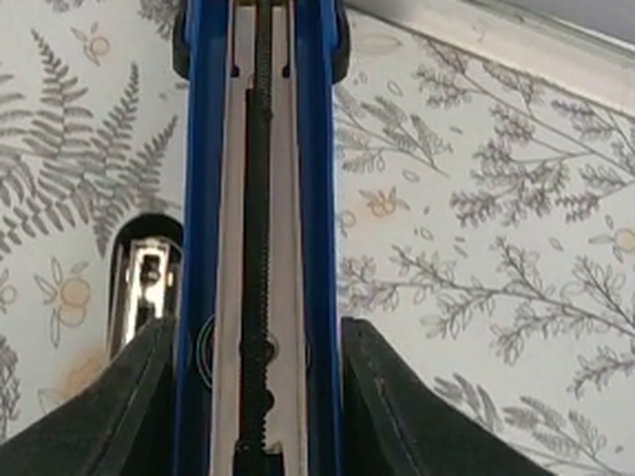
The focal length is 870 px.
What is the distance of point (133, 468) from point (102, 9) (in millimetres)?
292

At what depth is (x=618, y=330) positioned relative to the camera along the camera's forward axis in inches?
13.06

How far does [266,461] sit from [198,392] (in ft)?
0.046

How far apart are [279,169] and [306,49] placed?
0.076 ft

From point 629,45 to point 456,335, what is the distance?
0.509 feet

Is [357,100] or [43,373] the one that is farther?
[357,100]

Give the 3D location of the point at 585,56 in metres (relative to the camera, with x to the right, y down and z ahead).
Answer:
(0.112, -0.076, 0.368)

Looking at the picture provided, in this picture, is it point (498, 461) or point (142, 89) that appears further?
point (142, 89)

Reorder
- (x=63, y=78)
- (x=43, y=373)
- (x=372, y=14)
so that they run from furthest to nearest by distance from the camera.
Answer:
(x=372, y=14), (x=63, y=78), (x=43, y=373)

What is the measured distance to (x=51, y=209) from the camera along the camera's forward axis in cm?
32.3

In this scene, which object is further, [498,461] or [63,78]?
[63,78]

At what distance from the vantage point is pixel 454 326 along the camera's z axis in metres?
0.326

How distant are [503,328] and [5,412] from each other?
183mm

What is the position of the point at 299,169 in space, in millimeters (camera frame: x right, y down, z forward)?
(-3, -10, 127)

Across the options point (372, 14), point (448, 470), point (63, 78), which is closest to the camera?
point (448, 470)

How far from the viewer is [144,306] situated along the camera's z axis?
29.0 cm

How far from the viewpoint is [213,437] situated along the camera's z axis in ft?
0.344

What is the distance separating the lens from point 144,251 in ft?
0.964

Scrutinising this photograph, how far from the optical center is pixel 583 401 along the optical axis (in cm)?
32.4

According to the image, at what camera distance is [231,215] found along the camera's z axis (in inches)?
4.85

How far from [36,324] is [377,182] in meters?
0.138

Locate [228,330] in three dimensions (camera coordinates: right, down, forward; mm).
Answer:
(-12, 12, 114)

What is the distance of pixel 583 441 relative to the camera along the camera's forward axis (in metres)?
0.320
